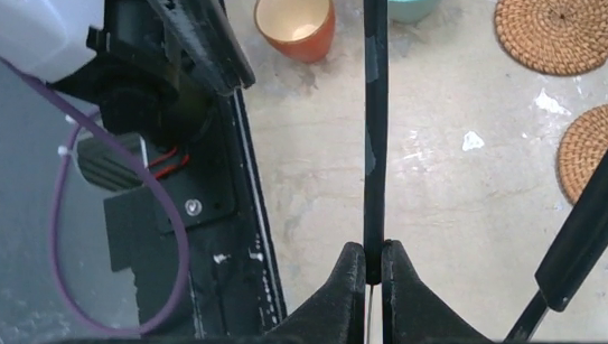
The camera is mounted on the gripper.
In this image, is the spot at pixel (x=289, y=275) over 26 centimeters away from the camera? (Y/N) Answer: Y
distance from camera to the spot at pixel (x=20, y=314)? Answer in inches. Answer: 17.3 inches
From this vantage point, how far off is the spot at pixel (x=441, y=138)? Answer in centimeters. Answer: 39.0 centimeters
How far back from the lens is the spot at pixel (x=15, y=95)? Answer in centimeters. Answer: 51.7 centimeters
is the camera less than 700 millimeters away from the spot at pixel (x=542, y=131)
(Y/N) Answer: Y
